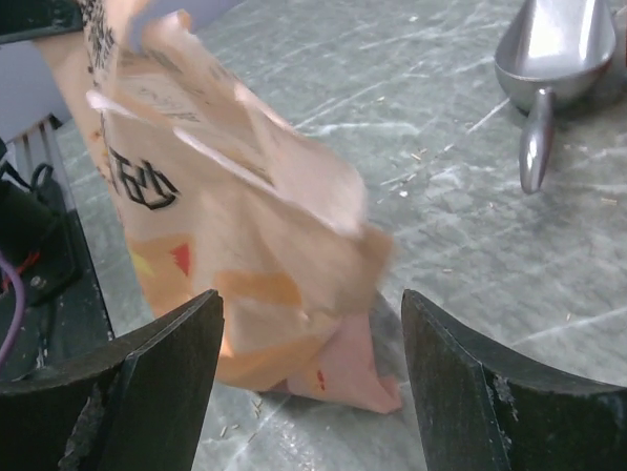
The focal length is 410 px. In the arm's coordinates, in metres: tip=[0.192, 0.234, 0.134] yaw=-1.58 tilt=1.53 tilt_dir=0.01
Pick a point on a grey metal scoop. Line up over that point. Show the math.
Grey metal scoop: pixel (557, 46)
Where the gripper would land: (383, 395)
Error right in the image: about 0.171 m
Error up in the image: about 0.271 m
Image right, in the arm's axes = (cos(yaw), sin(yaw)) = (cos(-1.58), sin(-1.58)) = (-0.009, -1.000)
Image up, in the arm's axes = (-sin(yaw), cos(yaw)) = (1.000, -0.009)
Move = error right * image right + error up * image up = 0.171 * (-0.009, -1.000) + 0.271 * (1.000, -0.009) = (0.269, -0.173) m
Goal = tip + move = (0.192, 0.234) + (0.269, -0.173) = (0.461, 0.061) m
Length of the move = sqrt(0.269^2 + (-0.173)^2) = 0.320 m
Already lined up (within 0.02 m)? 0.320 >= 0.02, so no
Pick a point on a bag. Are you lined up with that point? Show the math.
Bag: pixel (200, 181)
Where the gripper would land: (383, 395)
Error right in the image: about -0.026 m
Error up in the image: about 0.029 m
Image right, in the arm's axes = (cos(yaw), sin(yaw)) = (cos(-1.58), sin(-1.58)) = (-0.009, -1.000)
Image up, in the arm's axes = (-sin(yaw), cos(yaw)) = (1.000, -0.009)
Move = error right * image right + error up * image up = -0.026 * (-0.009, -1.000) + 0.029 * (1.000, -0.009) = (0.029, 0.026) m
Goal = tip + move = (0.192, 0.234) + (0.029, 0.026) = (0.221, 0.260) m
Length of the move = sqrt(0.029^2 + 0.026^2) = 0.039 m
Lined up (within 0.02 m)? 0.039 >= 0.02, so no
